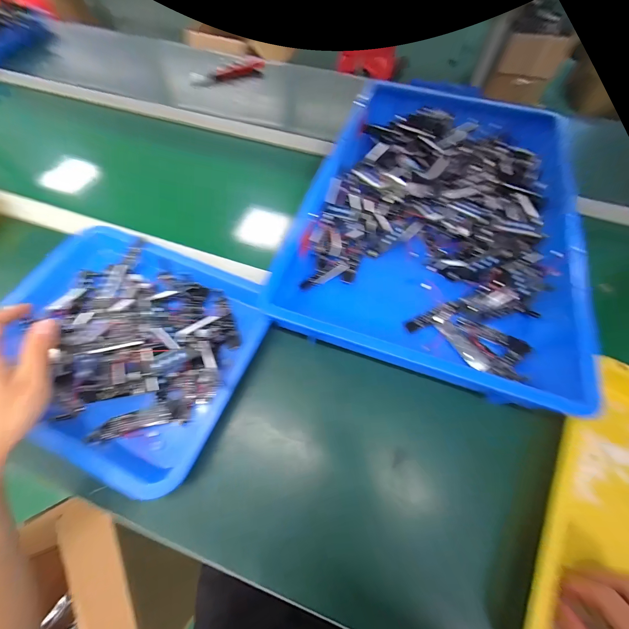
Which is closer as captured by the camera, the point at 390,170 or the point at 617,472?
the point at 617,472

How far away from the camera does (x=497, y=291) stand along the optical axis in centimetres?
36.7

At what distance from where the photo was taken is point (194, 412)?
0.314 metres

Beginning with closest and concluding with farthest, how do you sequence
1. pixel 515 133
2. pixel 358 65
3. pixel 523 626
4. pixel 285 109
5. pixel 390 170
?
pixel 523 626 < pixel 390 170 < pixel 515 133 < pixel 285 109 < pixel 358 65

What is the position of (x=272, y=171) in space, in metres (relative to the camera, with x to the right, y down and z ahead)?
(-0.162, -0.551, 1.028)

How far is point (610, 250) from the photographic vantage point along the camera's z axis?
21.20 inches

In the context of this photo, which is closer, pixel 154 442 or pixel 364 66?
pixel 154 442

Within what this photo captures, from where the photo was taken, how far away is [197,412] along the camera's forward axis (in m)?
0.313

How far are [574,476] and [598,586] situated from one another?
9.4 cm

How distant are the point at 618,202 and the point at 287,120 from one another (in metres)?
0.782

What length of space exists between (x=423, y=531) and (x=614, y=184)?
0.837 metres

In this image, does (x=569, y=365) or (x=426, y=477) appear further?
(x=426, y=477)

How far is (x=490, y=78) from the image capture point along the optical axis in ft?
6.222

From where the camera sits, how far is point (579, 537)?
0.889 ft

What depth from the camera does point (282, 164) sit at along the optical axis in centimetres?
100.4

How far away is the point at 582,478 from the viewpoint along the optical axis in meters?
0.294

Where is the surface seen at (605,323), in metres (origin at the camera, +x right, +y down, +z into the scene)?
(0.498, 0.016, 0.456)

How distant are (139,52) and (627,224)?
1.280m

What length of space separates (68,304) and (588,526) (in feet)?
2.109

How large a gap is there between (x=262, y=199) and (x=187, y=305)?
871 millimetres

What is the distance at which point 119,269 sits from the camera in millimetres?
351

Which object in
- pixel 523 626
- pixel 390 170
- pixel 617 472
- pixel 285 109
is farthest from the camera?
pixel 285 109

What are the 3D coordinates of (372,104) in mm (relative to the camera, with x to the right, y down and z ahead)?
(118, -427, 543)
